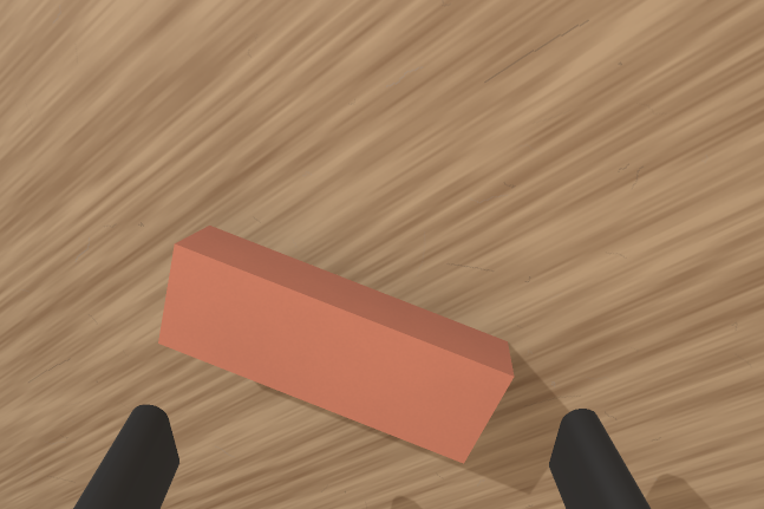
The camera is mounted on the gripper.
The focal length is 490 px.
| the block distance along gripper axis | 21 mm |
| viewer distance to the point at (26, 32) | 124 mm |
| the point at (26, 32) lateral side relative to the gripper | Left |
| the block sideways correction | 8 mm to the left |
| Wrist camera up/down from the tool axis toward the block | Up |
